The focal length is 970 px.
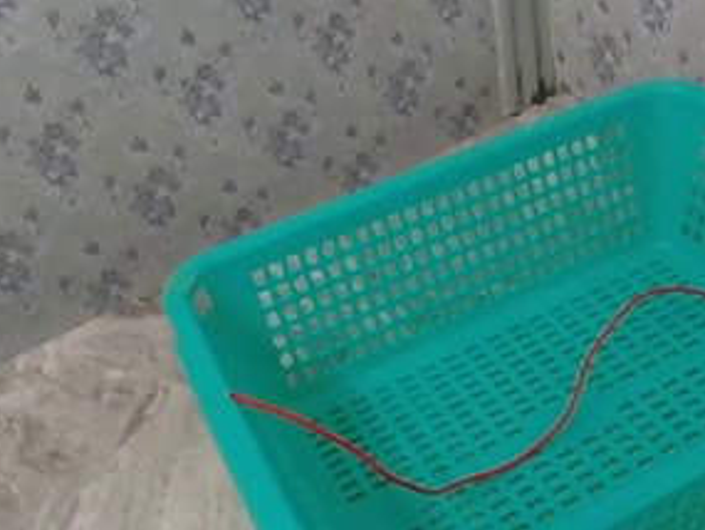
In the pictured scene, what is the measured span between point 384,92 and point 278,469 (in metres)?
0.464

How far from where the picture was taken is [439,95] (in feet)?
2.768

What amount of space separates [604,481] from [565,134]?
208mm

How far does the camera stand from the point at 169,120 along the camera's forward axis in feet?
2.364

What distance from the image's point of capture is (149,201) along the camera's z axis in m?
0.743

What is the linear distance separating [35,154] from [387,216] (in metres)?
0.276

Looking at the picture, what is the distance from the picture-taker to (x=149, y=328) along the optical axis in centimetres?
66.5

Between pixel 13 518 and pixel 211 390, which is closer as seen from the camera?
pixel 211 390

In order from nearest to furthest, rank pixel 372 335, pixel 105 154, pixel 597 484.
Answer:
pixel 597 484, pixel 372 335, pixel 105 154

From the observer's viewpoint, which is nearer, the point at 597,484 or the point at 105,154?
the point at 597,484

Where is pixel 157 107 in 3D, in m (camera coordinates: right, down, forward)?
(-0.143, -0.116, 0.711)

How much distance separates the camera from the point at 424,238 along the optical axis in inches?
22.37

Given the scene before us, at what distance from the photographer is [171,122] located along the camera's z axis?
0.723 metres

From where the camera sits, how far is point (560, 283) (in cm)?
61.3

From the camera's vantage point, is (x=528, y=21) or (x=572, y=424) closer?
(x=572, y=424)

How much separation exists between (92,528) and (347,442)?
147 millimetres

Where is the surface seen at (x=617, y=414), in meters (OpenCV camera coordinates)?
(0.143, 0.080, 0.522)

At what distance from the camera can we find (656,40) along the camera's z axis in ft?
2.400

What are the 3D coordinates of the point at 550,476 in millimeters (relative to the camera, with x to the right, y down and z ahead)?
(102, 108, 499)

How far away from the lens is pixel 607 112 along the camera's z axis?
58.4 centimetres

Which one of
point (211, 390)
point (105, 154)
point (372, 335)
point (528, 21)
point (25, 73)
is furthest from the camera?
point (528, 21)

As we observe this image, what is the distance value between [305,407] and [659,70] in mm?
398

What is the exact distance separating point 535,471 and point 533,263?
0.148 metres
